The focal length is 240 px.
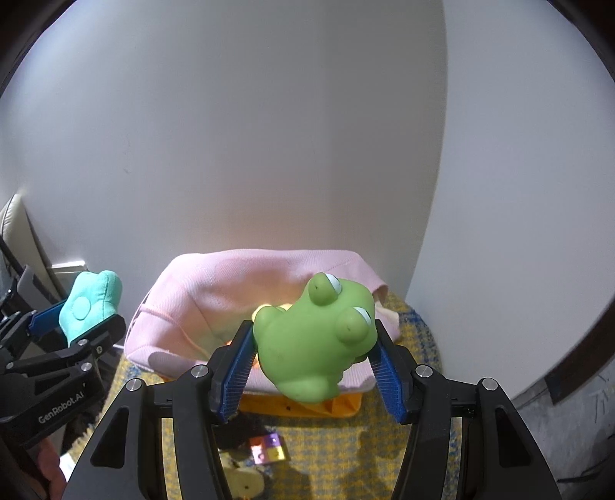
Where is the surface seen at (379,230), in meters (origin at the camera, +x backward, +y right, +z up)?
(-0.428, 0.130, 0.064)

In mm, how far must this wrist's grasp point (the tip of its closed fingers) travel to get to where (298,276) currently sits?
203

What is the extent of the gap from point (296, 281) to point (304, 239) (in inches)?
5.09

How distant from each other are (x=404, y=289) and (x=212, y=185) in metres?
0.465

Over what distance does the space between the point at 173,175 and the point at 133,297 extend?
1.425 feet

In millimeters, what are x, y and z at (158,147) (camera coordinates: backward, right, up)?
(-316, -265, 204)

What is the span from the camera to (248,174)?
36.2 centimetres

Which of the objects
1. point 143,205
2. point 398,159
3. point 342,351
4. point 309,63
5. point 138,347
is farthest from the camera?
point 143,205

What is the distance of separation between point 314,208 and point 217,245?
0.674 feet

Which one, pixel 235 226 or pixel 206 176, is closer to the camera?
pixel 206 176

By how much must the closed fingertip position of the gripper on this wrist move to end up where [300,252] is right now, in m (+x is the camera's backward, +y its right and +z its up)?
(-0.207, -0.014, 0.053)

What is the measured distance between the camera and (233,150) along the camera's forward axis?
13.14 inches

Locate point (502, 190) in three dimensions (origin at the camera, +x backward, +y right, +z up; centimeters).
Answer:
(-19.8, 22.5, 8.7)

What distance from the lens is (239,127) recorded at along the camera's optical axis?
0.311 metres

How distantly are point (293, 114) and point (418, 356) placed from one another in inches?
16.93

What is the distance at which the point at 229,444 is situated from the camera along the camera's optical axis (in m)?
0.219

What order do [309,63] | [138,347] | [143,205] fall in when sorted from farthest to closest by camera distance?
[143,205] → [309,63] → [138,347]

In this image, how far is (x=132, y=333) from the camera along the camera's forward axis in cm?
23.0

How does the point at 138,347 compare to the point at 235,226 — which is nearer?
the point at 138,347

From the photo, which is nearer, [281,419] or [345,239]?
[281,419]

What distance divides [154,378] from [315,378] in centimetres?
38.8

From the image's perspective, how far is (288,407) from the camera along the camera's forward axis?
288 mm

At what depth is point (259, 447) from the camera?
0.772 feet

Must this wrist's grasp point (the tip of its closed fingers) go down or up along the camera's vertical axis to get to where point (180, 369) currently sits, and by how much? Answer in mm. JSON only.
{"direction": "down", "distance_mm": 71}

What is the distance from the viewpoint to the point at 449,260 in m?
0.343

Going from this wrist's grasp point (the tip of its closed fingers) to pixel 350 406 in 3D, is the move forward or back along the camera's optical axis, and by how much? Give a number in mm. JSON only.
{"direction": "forward", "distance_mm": 145}

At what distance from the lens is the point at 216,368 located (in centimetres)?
7.6
